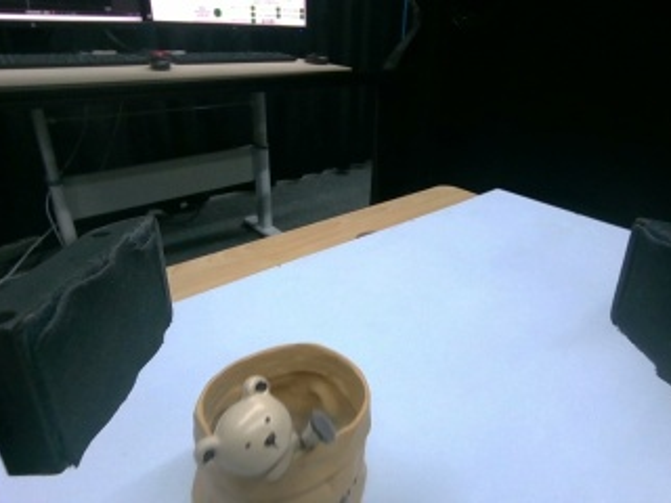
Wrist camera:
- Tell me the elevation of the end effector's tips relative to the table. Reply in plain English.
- To bring its tips level with the table, the hand must descend 17.3cm.
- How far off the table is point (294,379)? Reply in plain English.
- Measured up from the table, point (294,379) is at 6.1cm.
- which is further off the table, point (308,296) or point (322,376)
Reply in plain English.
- Of point (308,296) and point (322,376), point (322,376) is higher.
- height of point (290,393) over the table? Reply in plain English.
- Point (290,393) is 5.2cm above the table.
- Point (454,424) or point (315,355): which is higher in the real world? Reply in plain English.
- The one that's higher is point (315,355).
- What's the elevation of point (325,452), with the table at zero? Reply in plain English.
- Point (325,452) is 7.5cm above the table.
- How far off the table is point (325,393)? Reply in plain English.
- Measured up from the table, point (325,393) is at 5.6cm.
